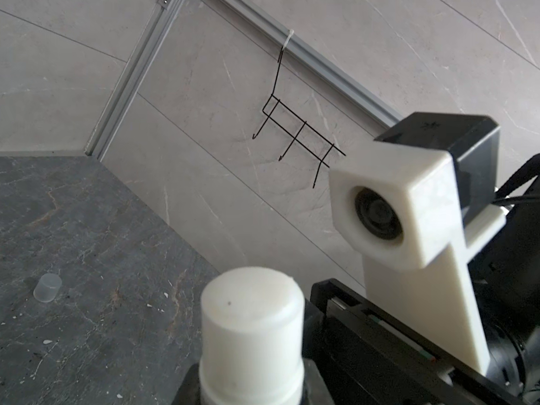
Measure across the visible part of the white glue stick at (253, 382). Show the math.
Physical span ≈ 2.3 cm
Endpoints: (200, 382), (302, 383)
Span in pixels = √((302 − 200)² + (383 − 382)²) = 102 px
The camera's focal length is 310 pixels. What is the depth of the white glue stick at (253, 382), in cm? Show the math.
Depth = focal length × physical span ÷ span in pixels = 310 × 2.3 ÷ 102 = 7.0 cm
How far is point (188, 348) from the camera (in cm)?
49.5
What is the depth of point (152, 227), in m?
0.692
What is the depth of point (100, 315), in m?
0.441
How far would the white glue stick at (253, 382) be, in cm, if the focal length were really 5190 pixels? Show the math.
Depth = focal length × physical span ÷ span in pixels = 5190 × 2.3 ÷ 102 = 117.0 cm
